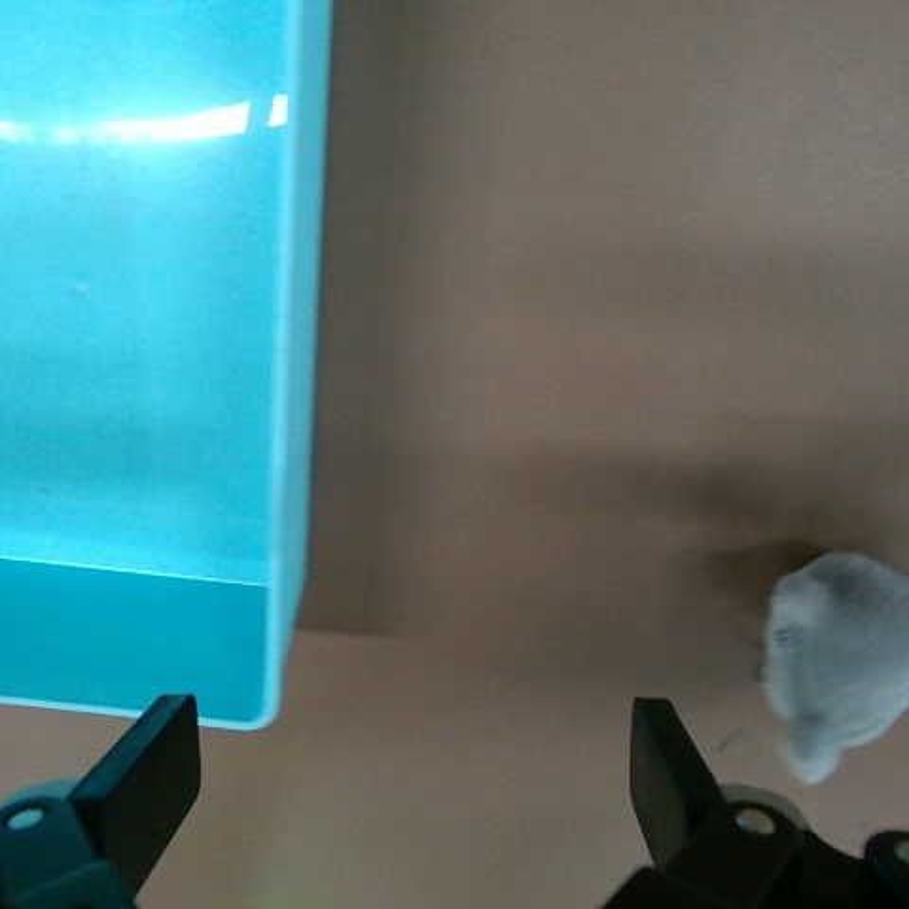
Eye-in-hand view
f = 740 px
- If this image were spun half a turn, would the gripper appear left of the grey plush toy?
- No.
- If this photo were printed and then turned round through a full circle, which side would the grey plush toy be on, right or left?
- Right.
- Which side of the image has the blue container at pixel (86, 178) in it, left or right?
- Left.
